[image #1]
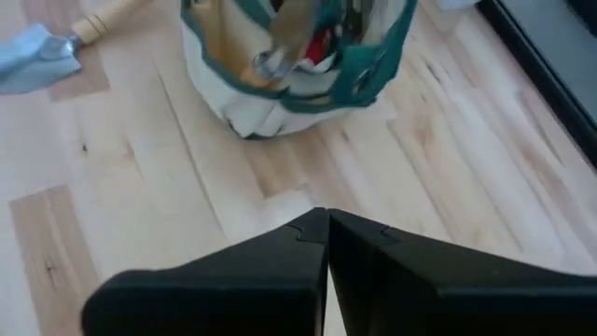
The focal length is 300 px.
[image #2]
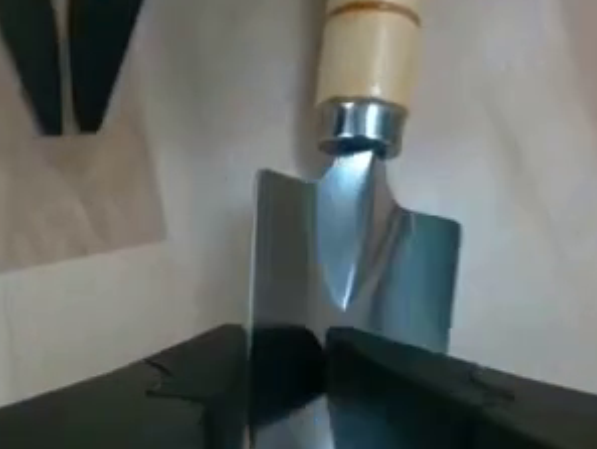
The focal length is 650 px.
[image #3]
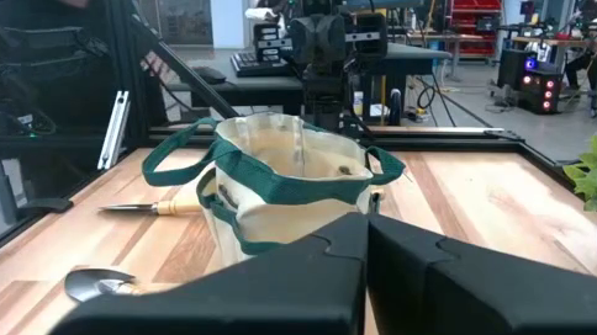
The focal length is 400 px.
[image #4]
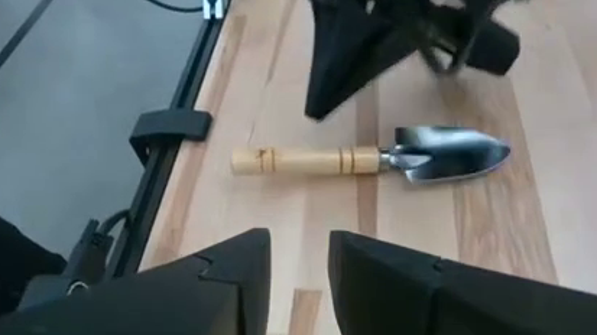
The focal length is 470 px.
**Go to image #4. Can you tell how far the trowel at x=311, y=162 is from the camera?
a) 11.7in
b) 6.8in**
a

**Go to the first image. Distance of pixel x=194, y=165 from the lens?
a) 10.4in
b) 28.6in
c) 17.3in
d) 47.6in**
a

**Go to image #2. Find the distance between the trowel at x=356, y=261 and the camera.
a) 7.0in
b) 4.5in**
b

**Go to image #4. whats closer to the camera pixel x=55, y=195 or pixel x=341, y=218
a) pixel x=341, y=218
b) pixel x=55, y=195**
a

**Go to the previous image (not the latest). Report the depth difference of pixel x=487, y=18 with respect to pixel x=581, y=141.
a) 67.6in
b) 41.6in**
b

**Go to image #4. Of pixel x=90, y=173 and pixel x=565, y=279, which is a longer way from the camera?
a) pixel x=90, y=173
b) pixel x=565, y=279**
a

